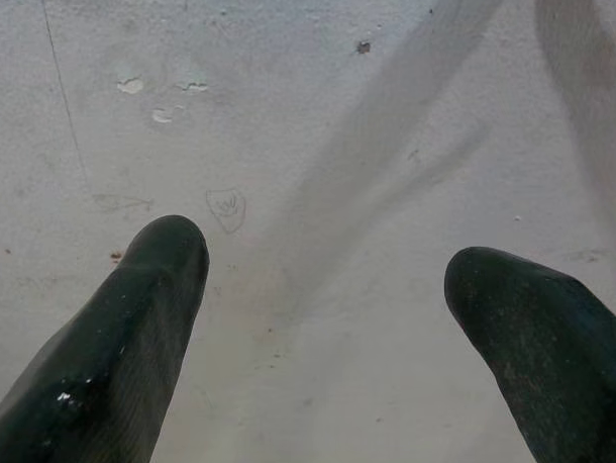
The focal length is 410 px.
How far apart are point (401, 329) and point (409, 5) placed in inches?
11.00

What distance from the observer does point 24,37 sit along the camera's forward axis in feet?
0.798

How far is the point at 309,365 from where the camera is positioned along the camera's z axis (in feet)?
1.408

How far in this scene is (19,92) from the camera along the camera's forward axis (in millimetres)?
262

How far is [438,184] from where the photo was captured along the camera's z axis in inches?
12.04

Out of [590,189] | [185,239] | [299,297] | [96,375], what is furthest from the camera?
[299,297]

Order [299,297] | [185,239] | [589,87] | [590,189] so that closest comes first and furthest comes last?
[185,239] < [589,87] < [590,189] < [299,297]

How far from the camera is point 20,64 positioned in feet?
0.827

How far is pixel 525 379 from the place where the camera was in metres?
0.075

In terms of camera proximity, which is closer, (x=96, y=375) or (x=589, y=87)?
(x=96, y=375)

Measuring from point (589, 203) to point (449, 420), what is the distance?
1.008ft

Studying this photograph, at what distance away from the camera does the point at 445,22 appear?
0.242 m

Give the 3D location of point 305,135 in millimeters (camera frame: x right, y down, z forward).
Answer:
(-2, -65, 283)

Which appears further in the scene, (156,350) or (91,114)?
(91,114)

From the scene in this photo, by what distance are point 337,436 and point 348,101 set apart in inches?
16.47

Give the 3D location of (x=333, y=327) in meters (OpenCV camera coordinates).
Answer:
(0.025, 0.093, 0.396)

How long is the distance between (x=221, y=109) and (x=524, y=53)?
0.193 meters

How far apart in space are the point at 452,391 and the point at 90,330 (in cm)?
46.9

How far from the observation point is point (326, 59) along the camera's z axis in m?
0.253

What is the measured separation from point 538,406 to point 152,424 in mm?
67

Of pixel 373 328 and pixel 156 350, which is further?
pixel 373 328

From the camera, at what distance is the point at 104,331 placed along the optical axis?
6.1 centimetres

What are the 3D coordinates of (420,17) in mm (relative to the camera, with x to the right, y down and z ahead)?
(66, -125, 241)
